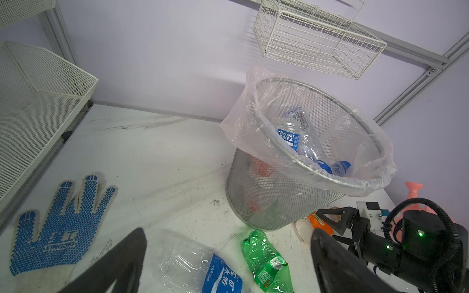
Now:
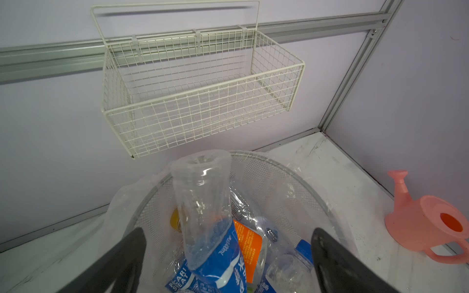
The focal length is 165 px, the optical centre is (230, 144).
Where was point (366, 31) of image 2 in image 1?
[426, 69]
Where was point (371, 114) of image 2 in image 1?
[405, 140]
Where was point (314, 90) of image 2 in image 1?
[363, 101]
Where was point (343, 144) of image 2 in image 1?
hidden
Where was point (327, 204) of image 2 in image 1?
[373, 132]
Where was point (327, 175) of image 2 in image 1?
hidden
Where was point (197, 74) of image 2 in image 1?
[297, 38]
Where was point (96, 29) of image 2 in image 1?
out of view
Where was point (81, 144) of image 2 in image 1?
[201, 52]
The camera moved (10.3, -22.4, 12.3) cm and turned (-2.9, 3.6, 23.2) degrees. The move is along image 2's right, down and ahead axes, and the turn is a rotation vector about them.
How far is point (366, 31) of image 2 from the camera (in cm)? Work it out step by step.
Match in image 1: (426, 69)
Lens distortion: small, but non-square pixels can throw off triangulation
Depth: about 49.9 cm
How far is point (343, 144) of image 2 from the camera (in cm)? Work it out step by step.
Match in image 1: hidden, so can't triangulate
Depth: about 71.9 cm
